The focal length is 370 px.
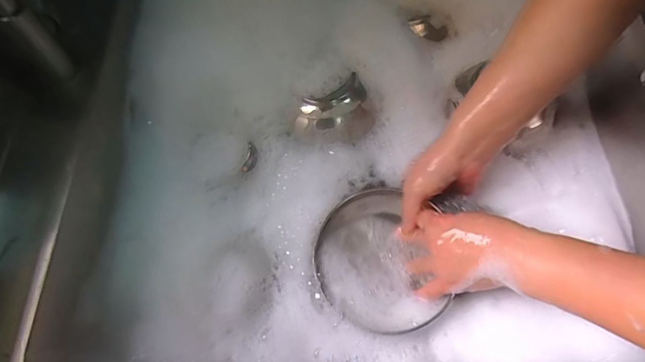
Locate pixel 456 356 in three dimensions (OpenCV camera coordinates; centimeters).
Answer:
(12.8, 16.8, 35.6)

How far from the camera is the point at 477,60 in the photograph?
442mm

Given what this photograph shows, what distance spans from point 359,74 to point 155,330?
347mm

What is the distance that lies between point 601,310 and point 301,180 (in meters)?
0.28

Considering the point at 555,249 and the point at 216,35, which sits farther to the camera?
the point at 216,35

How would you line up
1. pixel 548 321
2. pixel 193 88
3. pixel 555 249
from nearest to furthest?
pixel 555 249 < pixel 548 321 < pixel 193 88

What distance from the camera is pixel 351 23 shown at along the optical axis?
456 millimetres

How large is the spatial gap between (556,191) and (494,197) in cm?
6.0

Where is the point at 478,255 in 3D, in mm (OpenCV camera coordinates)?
(136, 65, 324)

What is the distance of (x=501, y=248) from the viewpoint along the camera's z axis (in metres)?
0.32

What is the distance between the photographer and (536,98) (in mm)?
333

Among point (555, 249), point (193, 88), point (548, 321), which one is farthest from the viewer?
point (193, 88)

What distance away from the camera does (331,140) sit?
435 mm

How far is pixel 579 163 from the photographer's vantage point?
1.314ft

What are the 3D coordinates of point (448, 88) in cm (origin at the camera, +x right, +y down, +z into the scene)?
(15.1, -11.2, 44.7)

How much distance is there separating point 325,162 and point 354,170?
3.4 centimetres

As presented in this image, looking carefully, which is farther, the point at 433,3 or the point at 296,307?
the point at 433,3

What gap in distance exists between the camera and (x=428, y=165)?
375 mm

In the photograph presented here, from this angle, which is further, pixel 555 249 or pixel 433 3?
pixel 433 3

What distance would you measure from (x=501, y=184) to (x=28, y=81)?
487 millimetres

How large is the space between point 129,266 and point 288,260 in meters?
0.15

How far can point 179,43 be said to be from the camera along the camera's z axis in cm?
43.0

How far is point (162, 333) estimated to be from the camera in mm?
341
